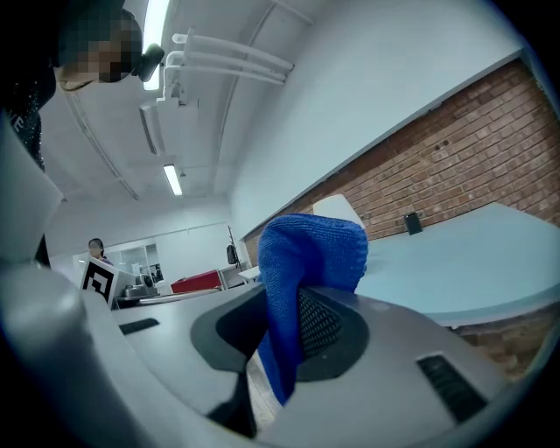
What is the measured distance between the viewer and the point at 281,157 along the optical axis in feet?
5.274

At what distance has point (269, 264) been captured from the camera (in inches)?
3.72

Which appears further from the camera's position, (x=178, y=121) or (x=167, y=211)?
(x=167, y=211)

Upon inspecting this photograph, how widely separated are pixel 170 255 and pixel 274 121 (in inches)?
167.14

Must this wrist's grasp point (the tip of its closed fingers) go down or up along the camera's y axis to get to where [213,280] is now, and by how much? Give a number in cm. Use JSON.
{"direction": "down", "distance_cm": 146.4}

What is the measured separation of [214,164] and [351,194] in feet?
10.376

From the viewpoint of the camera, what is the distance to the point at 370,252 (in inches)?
29.31

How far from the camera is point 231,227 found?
13.591 ft

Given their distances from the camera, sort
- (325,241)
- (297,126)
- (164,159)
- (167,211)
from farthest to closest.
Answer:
(167,211) → (164,159) → (297,126) → (325,241)

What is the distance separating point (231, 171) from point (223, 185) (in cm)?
71.5

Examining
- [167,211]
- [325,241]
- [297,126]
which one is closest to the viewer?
[325,241]

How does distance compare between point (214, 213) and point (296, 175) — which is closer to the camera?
point (296, 175)

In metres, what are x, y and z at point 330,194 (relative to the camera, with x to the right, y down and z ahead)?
(0.498, -0.256, 1.289)

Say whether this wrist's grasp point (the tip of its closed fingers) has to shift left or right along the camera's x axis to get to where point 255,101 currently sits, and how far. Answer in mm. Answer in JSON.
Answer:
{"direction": "left", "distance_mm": 402}

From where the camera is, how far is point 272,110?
1540 millimetres

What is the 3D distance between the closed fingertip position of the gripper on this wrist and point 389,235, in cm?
115.6

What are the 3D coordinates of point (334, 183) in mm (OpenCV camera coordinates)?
(521, -357, 1218)

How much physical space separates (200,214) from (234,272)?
2089 mm

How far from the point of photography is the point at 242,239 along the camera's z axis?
4.016m

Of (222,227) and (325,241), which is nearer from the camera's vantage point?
(325,241)

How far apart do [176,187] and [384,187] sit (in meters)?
3.866

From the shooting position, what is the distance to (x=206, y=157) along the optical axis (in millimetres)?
2644

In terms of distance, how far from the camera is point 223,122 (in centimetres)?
188.8

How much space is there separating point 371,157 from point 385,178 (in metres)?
0.208

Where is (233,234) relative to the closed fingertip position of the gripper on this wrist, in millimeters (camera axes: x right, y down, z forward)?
(-1559, 412, 4033)

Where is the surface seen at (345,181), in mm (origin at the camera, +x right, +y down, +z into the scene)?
(586, -352, 1123)

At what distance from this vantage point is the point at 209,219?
12.811 ft
